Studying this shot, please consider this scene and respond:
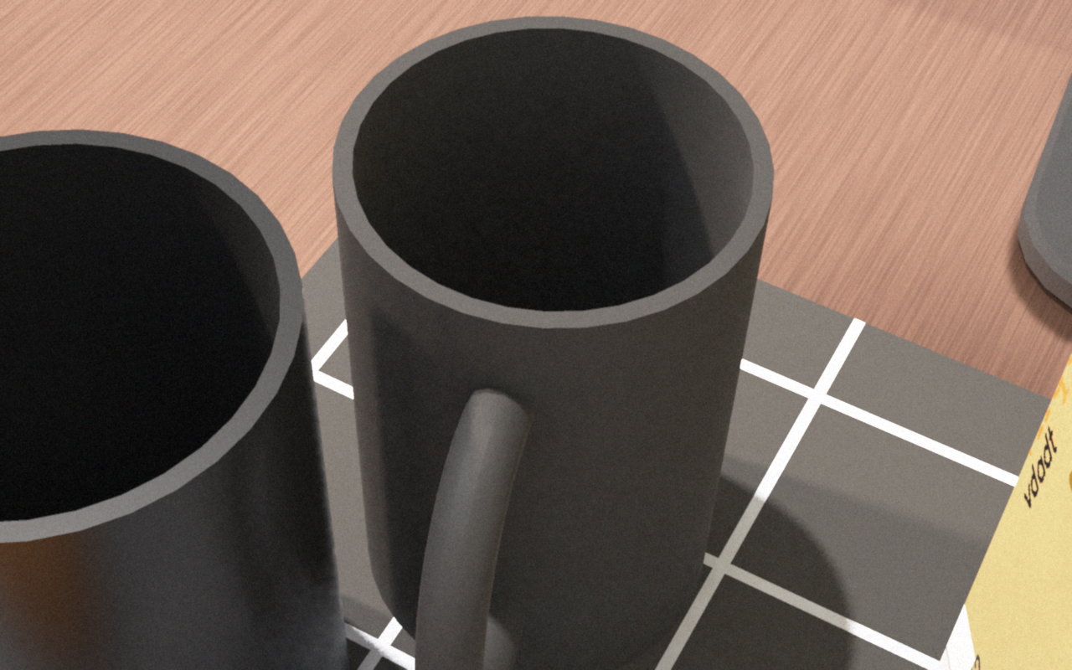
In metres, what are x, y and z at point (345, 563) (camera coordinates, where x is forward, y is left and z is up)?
(0.326, 0.037, -0.044)

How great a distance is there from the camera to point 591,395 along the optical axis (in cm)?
24.4

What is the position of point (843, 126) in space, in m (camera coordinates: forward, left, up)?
(0.408, -0.074, 0.050)

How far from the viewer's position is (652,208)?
0.966ft

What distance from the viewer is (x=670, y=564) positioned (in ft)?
0.969

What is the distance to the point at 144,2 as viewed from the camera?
43.1 centimetres

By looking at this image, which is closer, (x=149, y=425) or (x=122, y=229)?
(x=122, y=229)

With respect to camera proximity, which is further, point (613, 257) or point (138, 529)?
point (613, 257)

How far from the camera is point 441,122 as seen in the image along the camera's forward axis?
0.917 feet

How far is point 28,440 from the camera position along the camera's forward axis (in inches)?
11.34

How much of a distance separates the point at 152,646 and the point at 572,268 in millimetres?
120

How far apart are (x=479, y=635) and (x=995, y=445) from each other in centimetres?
15.3

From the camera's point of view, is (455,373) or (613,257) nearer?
(455,373)

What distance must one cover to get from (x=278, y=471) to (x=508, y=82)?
3.40 inches

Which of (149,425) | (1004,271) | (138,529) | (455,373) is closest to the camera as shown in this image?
(138,529)

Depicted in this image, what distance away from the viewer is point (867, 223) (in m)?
0.388

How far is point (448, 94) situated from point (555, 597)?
0.086 metres

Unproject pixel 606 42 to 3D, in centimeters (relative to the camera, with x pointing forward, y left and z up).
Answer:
(27.2, -1.1, 4.7)

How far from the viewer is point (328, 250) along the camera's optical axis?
378mm

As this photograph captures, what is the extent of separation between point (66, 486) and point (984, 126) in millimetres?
234

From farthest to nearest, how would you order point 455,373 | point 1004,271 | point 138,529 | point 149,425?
point 1004,271 → point 149,425 → point 455,373 → point 138,529

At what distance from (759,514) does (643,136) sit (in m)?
0.090

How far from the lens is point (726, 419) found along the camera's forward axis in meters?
0.280
